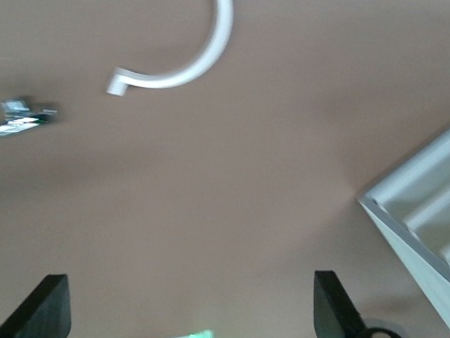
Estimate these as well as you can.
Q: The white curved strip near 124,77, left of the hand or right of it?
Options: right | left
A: left
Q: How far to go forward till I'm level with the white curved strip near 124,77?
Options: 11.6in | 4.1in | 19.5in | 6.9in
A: 11.6in
